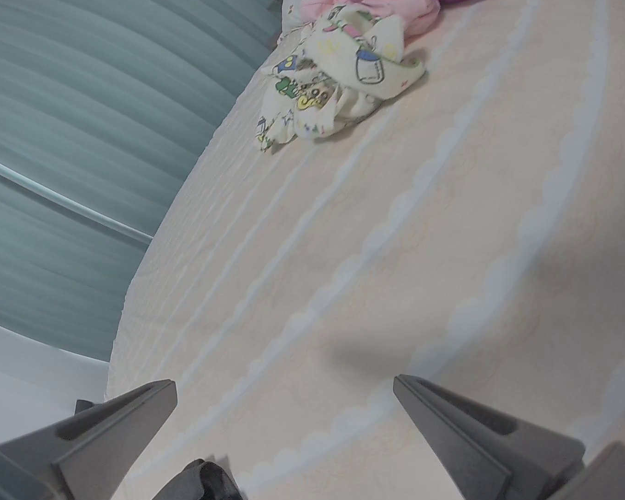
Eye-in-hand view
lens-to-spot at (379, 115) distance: 8.4 inches
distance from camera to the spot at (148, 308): 21.8 inches
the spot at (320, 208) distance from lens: 8.5 inches
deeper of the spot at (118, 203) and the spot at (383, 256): the spot at (118, 203)
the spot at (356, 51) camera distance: 6.4 inches
